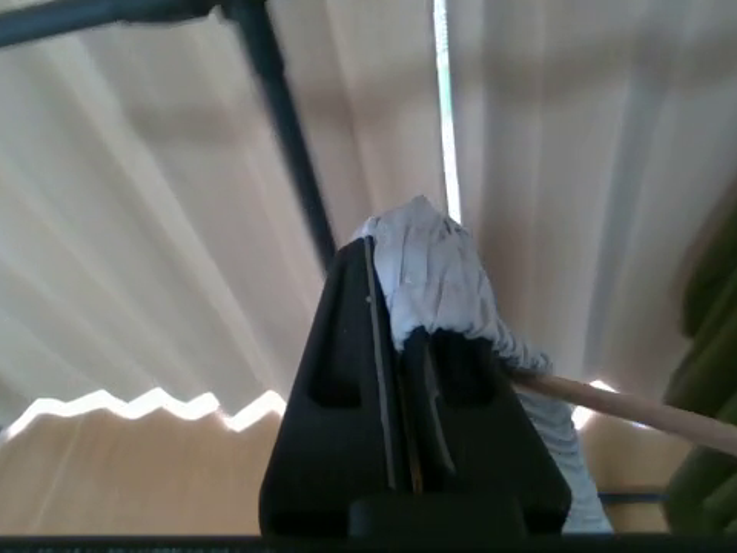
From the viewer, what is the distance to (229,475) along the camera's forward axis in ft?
4.020

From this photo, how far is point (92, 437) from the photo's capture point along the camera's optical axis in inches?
53.61

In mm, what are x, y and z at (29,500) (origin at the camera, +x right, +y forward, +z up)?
(-917, 1297, -606)

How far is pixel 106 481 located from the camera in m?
1.284

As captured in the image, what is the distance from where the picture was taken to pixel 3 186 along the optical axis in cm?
68.0

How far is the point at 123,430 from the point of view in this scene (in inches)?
53.15

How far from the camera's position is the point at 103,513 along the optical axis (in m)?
1.243

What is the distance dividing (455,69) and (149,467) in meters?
1.238

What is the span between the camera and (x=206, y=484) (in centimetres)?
122.5

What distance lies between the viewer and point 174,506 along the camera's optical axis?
1214 mm

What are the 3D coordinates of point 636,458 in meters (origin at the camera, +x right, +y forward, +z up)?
(0.562, 1.067, -0.383)

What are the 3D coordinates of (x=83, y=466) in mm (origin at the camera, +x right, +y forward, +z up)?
(-779, 1320, -519)

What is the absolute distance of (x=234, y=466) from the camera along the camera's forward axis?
123.8cm
